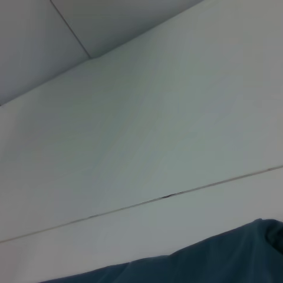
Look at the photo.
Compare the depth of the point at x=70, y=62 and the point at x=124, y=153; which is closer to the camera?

the point at x=124, y=153

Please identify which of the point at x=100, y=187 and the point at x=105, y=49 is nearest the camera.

the point at x=100, y=187

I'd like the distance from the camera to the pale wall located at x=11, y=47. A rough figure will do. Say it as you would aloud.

forty-one inches

